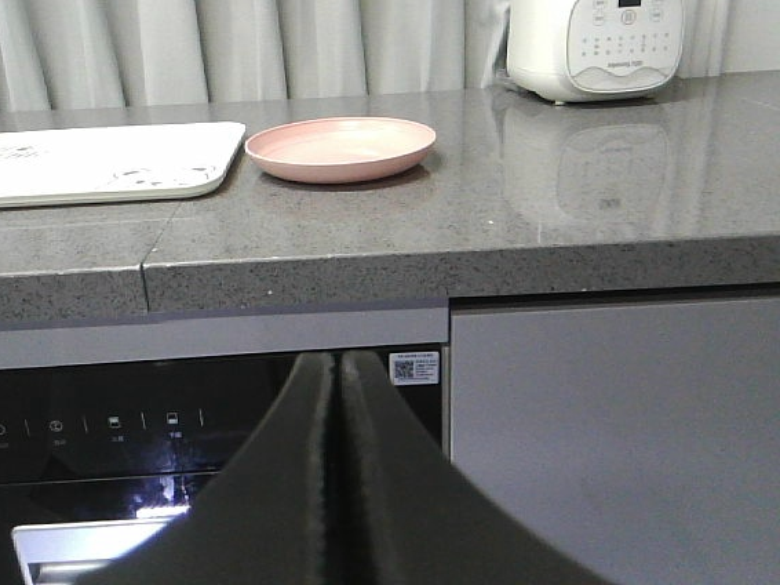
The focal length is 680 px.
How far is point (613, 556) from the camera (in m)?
0.630
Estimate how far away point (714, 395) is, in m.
0.563
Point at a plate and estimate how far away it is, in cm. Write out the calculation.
Location: (361, 149)
Endpoints: (245, 150), (429, 150)
Size in the image = 429 - 245 = 184 px
Real size ≈ 19.0 cm
Distance from the camera = focal length · real size / size in the image = 680 · 19.0 / 184 = 70.2 cm
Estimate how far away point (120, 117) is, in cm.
102.1
